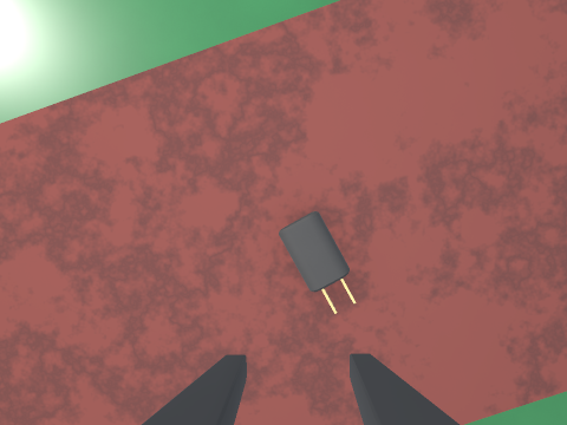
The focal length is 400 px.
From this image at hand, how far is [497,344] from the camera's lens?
0.803 feet

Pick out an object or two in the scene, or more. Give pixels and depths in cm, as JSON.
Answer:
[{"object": "charger", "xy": [315, 254], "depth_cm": 22.9}]

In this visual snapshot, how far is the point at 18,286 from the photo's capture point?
0.833 feet

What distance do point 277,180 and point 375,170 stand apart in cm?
6.0

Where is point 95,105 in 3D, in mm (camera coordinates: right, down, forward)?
(-113, -65, 245)

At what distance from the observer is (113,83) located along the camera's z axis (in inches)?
9.58

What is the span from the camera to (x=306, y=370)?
0.822ft

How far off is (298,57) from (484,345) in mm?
211

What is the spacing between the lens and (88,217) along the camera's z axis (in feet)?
0.82

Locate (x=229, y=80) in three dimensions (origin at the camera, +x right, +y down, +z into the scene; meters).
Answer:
(-0.032, -0.079, 0.241)

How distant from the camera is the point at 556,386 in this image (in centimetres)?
24.5

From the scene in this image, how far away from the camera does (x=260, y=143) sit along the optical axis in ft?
0.80

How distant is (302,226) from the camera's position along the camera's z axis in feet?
0.75

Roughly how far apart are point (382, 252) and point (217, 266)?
0.10 metres

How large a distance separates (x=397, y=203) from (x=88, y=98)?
198mm
